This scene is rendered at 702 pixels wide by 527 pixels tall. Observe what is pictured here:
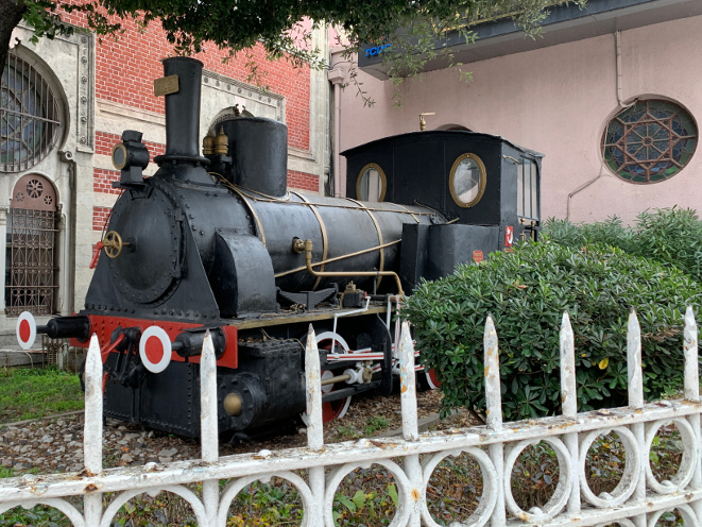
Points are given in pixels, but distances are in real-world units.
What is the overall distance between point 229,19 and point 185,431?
4.05 m

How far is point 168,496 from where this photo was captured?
3.29m

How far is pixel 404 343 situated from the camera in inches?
85.5

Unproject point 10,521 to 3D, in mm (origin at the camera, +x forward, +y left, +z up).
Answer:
(3009, 1736, -1312)

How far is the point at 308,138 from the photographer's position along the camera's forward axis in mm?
13040

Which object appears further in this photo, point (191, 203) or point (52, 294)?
point (52, 294)

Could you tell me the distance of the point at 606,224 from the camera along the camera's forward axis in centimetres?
1071

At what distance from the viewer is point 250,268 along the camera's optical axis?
4.41 m

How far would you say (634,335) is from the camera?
101 inches

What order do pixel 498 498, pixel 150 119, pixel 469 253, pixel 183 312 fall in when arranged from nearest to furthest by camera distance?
pixel 498 498 → pixel 183 312 → pixel 469 253 → pixel 150 119

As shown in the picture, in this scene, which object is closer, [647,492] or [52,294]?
[647,492]

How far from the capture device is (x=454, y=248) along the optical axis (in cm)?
606

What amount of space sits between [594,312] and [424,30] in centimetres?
508

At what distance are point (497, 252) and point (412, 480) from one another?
2.34 meters

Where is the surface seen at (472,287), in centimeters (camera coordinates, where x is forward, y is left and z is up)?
(350, -72, -14)

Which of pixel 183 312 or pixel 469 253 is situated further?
pixel 469 253

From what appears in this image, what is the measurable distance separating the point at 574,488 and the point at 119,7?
5.33 meters

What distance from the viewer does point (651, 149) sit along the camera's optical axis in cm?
1085

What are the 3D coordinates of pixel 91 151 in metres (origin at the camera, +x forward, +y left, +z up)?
(8.82, 3.87, 1.67)

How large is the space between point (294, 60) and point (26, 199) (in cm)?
428

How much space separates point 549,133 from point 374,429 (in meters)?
8.75

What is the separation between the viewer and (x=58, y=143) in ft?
28.0

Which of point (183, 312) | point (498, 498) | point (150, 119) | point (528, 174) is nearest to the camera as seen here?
point (498, 498)
